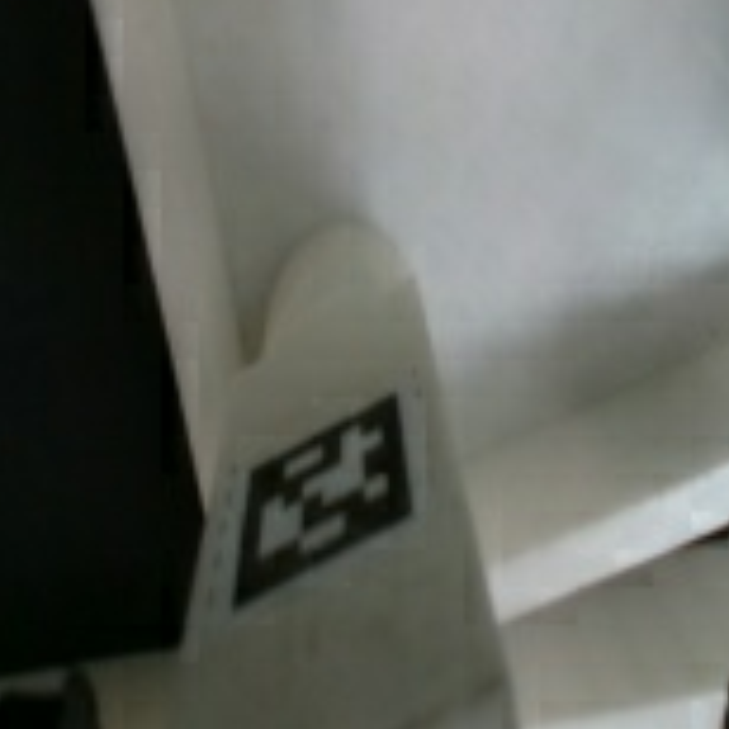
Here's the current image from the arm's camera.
Is the spot at (x=347, y=485) out past 1in from the camera? Yes or no? -> Yes.
Is the spot at (x=44, y=669) out past 4.1in from the camera? Yes or no? -> Yes.
Is the spot at (x=82, y=21) out past 3.4in from the camera? Yes or no? -> Yes.
